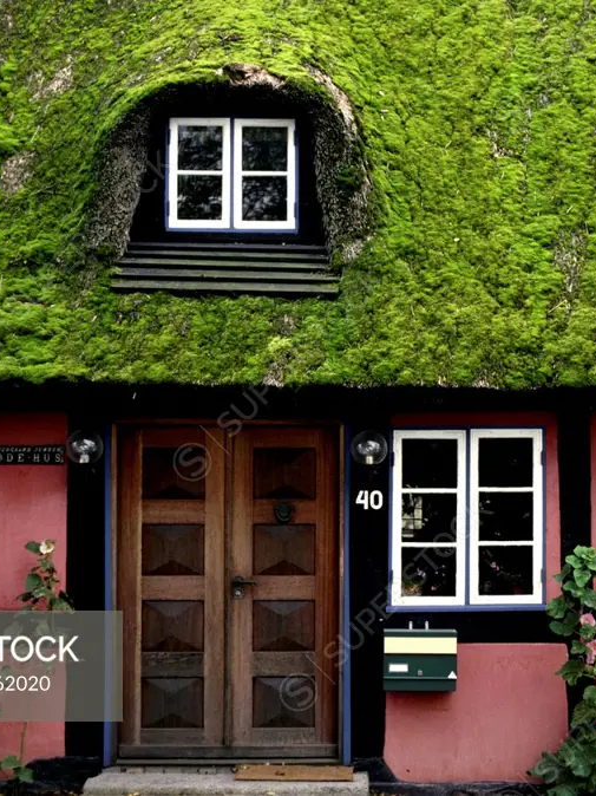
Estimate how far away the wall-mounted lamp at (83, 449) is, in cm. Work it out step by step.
Edges: (66, 447), (104, 447)
Real size ~ 27.6 cm
Apparent size = 104 - 66 = 38 px
Focal length ~ 980 px
Distance = focal length * real size / apparent size = 980 * 27.6 / 38 = 711.8 cm
